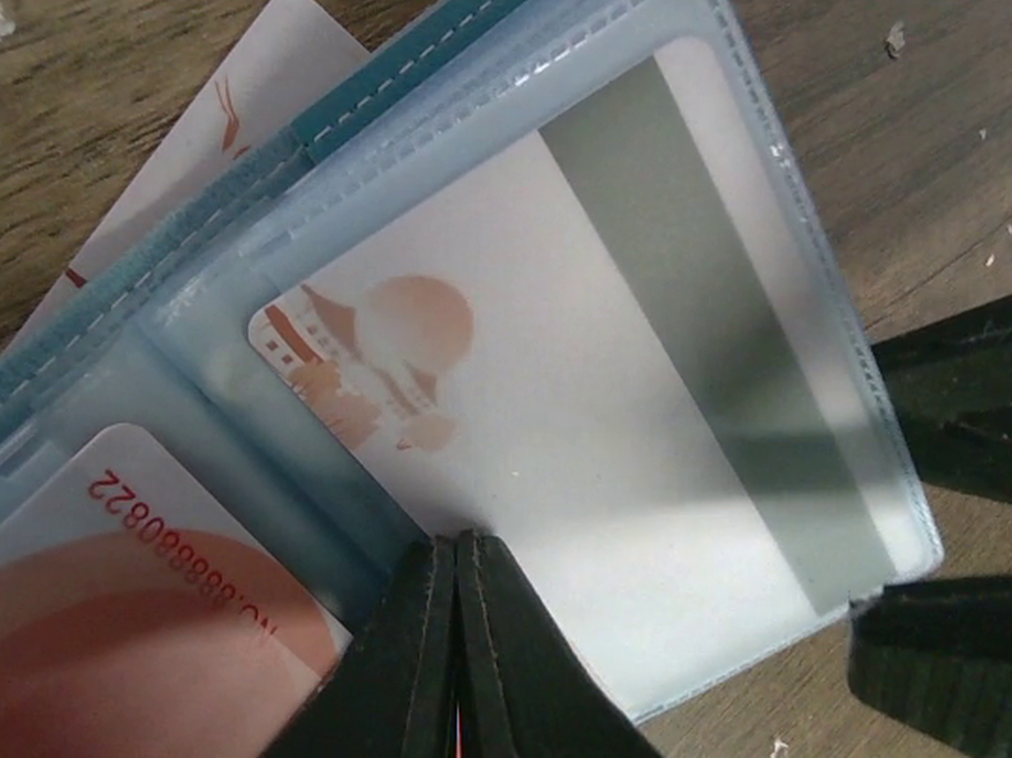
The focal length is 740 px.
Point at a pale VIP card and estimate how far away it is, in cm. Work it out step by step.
Position in the image: (296, 53)
Edge pixels: (23, 325), (330, 18)
Size in the image = sqrt((330 - 23)^2 + (325 - 18)^2) = 434 px
True size ≈ 4.6 cm
Distance from the camera = focal length * true size / size in the image = 740 * 4.6 / 434 = 7.8 cm
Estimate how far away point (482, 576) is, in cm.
8.0
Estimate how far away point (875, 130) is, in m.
0.131
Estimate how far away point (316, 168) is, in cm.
7.6
